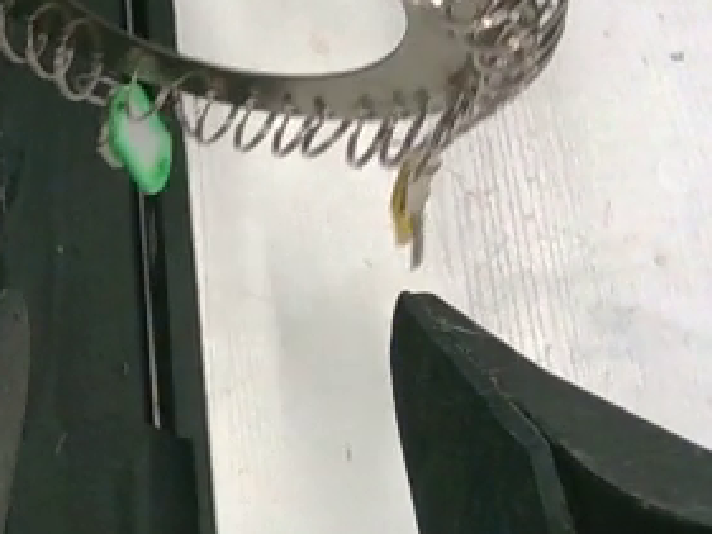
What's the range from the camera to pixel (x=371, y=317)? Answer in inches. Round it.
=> That's 17 in.
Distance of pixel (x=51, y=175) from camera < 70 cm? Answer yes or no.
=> Yes
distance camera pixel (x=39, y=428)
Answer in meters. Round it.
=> It's roughly 0.42 m from the lens.
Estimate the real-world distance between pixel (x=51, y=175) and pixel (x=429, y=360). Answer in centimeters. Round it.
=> Roughly 36 cm in a straight line.
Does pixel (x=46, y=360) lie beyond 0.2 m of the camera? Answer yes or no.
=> Yes
